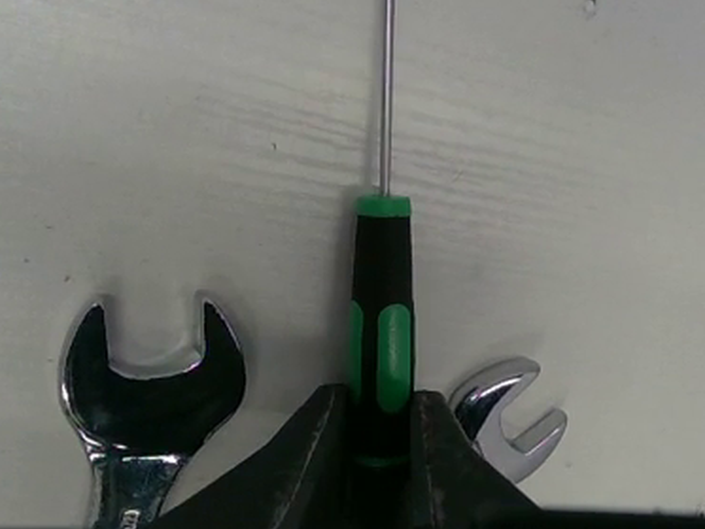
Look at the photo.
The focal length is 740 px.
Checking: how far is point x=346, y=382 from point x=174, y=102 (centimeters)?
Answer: 6.0 centimeters.
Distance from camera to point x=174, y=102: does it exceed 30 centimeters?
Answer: No.
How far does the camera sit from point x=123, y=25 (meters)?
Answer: 0.118 meters.
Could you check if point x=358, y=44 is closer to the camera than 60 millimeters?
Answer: No.
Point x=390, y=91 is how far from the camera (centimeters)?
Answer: 13.2 centimeters.
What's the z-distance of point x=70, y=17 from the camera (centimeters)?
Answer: 11.5 centimeters.
